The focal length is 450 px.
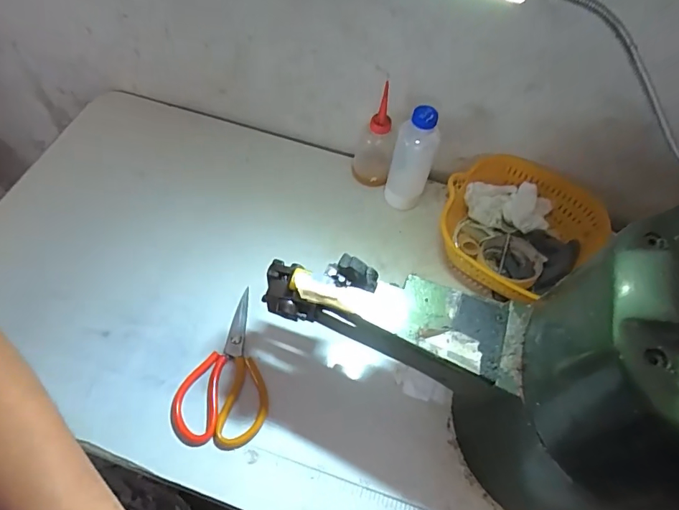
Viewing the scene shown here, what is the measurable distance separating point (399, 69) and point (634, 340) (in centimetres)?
46.5

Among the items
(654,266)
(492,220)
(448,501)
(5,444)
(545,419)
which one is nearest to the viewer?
(5,444)

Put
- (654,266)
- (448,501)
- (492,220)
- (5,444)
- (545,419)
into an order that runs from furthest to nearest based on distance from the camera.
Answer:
(492,220) > (448,501) > (545,419) > (654,266) > (5,444)

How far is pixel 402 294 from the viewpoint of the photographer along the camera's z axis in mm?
429

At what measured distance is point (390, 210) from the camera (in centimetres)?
71.3

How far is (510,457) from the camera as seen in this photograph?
453 mm

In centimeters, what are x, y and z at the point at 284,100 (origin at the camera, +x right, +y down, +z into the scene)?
(-9.1, -25.6, 75.4)

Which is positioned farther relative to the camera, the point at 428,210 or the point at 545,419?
the point at 428,210

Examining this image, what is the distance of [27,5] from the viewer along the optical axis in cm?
75.5

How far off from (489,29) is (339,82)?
0.744 ft

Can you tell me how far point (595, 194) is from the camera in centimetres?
65.4

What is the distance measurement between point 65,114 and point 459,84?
81.9cm

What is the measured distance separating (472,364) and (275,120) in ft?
1.84

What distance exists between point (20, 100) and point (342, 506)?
3.342 feet

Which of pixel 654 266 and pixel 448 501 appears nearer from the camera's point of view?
pixel 654 266

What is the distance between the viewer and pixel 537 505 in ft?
1.53

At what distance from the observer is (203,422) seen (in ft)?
1.77

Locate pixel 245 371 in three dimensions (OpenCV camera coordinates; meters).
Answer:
(-0.116, 0.144, 0.560)

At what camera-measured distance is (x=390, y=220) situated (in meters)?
0.70

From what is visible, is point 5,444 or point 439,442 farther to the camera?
point 439,442

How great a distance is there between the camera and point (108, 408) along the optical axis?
53.2 cm

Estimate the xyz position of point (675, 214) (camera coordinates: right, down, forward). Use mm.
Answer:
(241, -29, 326)

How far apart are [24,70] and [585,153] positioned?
99.8cm
